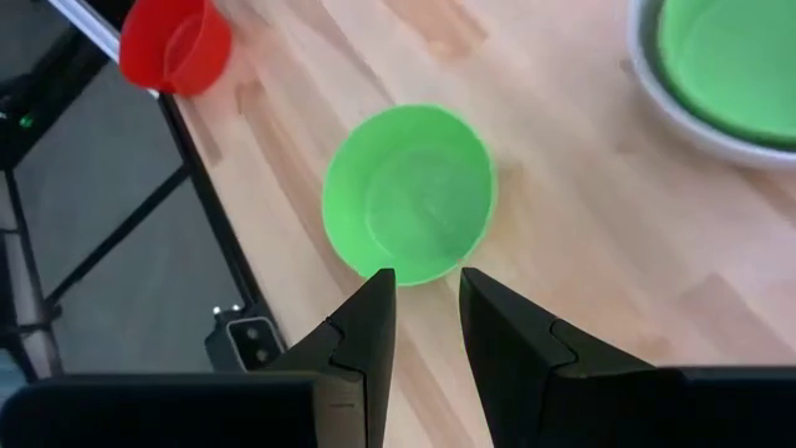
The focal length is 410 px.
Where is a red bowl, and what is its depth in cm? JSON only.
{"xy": [175, 44], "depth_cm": 43.9}
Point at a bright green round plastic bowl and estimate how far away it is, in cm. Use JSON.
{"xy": [411, 186], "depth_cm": 30.7}
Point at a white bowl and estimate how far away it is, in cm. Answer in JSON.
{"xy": [723, 144], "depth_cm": 17.8}
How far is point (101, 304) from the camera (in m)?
1.726
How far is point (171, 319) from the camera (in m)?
1.541
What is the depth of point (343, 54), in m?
0.354
